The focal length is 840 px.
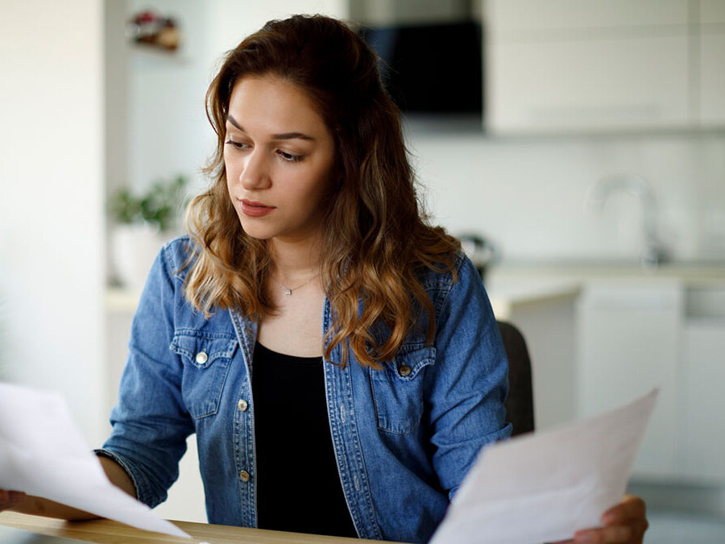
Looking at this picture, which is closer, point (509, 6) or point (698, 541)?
point (698, 541)

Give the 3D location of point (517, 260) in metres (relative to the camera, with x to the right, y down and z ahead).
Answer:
(0.79, -0.06, 4.33)

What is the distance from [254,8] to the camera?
3.96 meters

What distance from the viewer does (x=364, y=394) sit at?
120cm

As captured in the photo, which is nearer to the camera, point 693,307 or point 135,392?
point 135,392

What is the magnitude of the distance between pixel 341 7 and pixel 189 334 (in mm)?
2820

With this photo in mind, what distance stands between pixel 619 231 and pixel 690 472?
1.22m

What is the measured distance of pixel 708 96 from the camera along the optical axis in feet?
12.3

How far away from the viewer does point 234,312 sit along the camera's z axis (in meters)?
1.26

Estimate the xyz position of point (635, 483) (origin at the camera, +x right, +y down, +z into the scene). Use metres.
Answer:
(1.20, 0.93, 3.73)

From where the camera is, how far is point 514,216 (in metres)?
4.35

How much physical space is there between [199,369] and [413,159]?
1.75 feet

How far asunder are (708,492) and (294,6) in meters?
2.81

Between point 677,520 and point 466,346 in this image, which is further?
point 677,520

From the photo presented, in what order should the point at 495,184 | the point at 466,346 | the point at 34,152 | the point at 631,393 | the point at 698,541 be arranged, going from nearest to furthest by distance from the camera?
the point at 466,346
the point at 34,152
the point at 698,541
the point at 631,393
the point at 495,184

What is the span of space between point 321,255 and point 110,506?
0.59 metres

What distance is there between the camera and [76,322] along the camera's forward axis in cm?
259

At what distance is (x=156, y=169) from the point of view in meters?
4.79

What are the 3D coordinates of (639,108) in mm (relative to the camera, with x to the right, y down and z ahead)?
(1241, -734, 3804)

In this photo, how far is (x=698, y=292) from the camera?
11.8 feet

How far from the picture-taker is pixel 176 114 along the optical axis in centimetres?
458

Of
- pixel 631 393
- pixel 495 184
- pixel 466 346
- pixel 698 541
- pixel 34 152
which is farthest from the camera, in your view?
pixel 495 184

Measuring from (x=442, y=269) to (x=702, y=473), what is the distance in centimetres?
284
